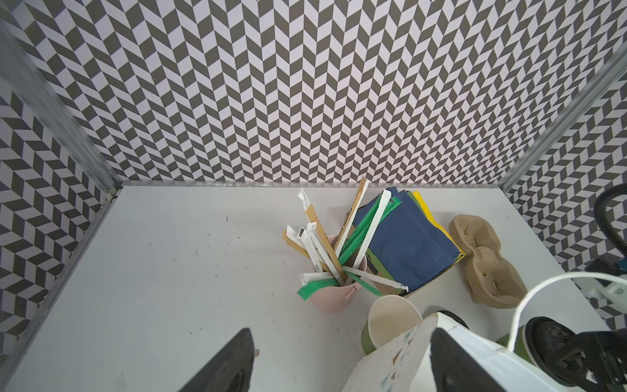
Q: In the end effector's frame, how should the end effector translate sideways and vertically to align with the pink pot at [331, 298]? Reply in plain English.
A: Shift 0.1 centimeters to the left and 21.2 centimeters down.
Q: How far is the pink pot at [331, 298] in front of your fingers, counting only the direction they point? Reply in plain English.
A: 21.2 centimeters more.
